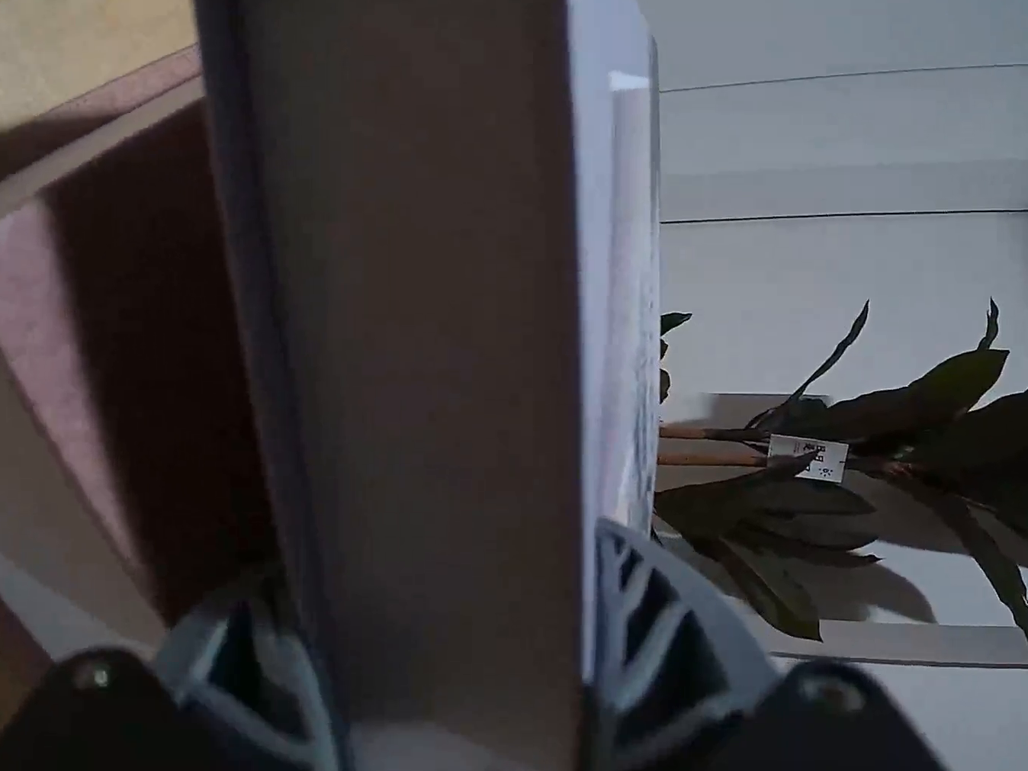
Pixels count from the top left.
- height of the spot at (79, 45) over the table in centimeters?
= 0.0
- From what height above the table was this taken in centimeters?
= 9.9
